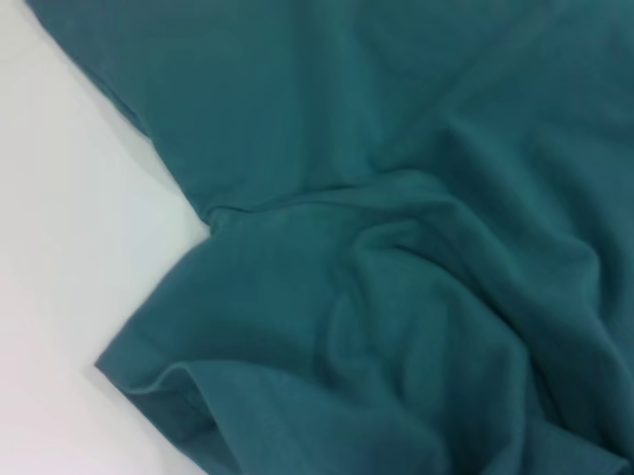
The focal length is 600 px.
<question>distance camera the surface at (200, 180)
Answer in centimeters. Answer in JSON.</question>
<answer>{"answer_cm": 25.2}</answer>
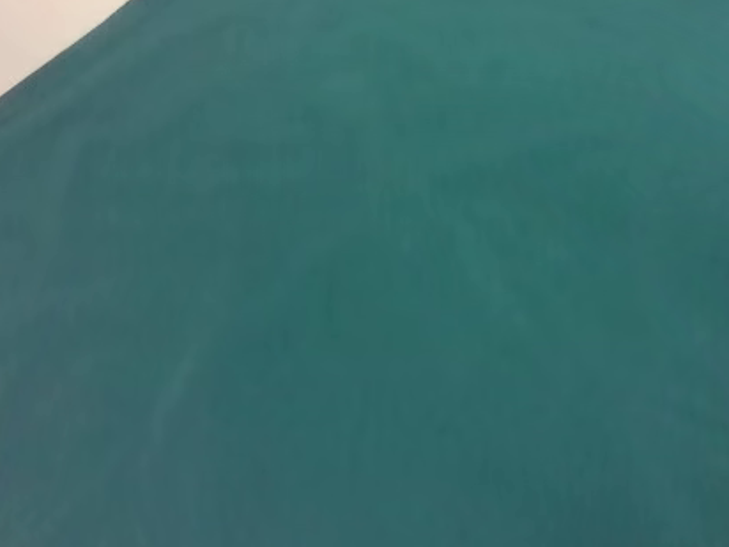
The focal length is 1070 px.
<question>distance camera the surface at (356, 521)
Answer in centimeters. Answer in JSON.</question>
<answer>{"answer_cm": 32.2}</answer>
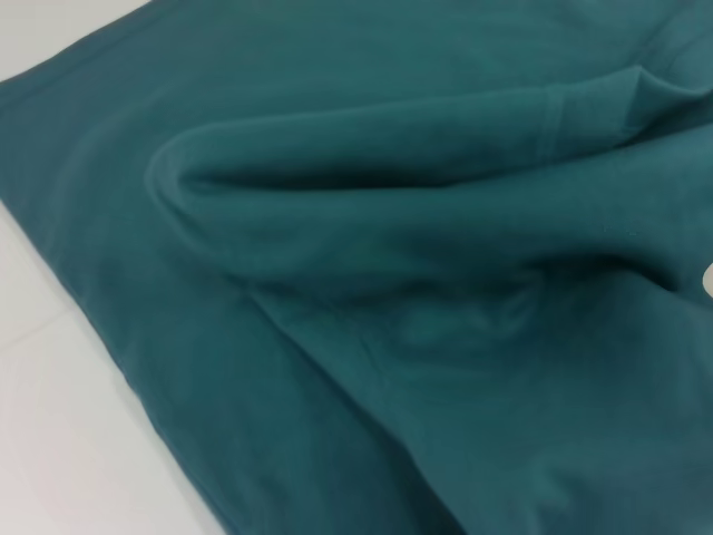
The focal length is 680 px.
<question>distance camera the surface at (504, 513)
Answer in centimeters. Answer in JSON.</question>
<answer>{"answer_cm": 20.0}</answer>
